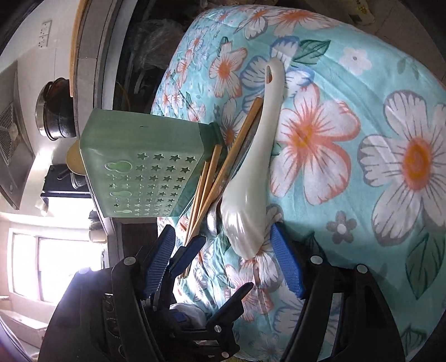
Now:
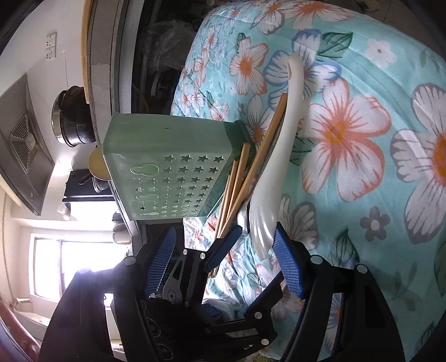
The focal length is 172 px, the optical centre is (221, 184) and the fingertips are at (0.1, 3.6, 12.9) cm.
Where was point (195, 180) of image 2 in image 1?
[167, 179]
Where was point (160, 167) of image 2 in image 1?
[133, 164]
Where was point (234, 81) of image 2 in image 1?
[212, 84]
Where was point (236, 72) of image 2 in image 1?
[215, 75]
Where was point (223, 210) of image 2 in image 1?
[194, 210]
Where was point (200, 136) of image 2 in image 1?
[175, 136]
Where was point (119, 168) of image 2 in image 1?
[95, 164]
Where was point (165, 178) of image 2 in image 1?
[138, 176]
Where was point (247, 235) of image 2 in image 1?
[217, 236]
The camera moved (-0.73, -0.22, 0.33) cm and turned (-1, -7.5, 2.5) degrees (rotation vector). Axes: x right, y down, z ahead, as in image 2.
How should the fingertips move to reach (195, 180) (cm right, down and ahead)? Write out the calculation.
Same point in image 1: (167, 179)
Lens distortion: small
Corrected for the turn = (167, 179) rotated by (1, 7.5, -2.5) degrees = (191, 178)
Disparity in x = 191 - 195 = -4 px, too small to triangulate
Depth by eye ≈ 20.4 cm
Right of the camera = (x - centre x) * depth / focal length = (195 - 221) * 20.4 / 172 = -3.1 cm
Down from the camera = (y - centre y) * depth / focal length = (180 - 184) * 20.4 / 172 = -0.5 cm
Offset = (right, down, depth) - fingertips = (-3.1, -0.5, 20.4) - (0.1, 3.6, 12.9) = (-3.2, -4.1, 7.5) cm
Is that point where the fingertips would close? no
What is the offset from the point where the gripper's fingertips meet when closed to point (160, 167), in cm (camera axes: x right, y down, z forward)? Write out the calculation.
Same point in image 1: (133, 164)
Lens distortion: too large to triangulate
Depth by eye ≈ 16.7 cm
Right of the camera ≈ -6.2 cm
Down from the camera ≈ -1.7 cm
Offset = (right, down, depth) - fingertips = (-6.2, -1.7, 16.7) - (0.1, 3.6, 12.9) = (-6.3, -5.3, 3.8) cm
Is that point where the fingertips would close? no
